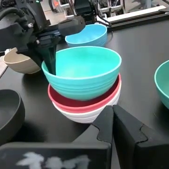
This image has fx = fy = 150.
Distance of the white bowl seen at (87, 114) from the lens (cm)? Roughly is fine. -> 26cm
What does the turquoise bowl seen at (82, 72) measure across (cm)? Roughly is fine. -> 13cm
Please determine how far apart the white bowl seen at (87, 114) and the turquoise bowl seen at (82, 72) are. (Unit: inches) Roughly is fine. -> 5in
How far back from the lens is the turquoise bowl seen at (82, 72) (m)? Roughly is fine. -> 0.36m
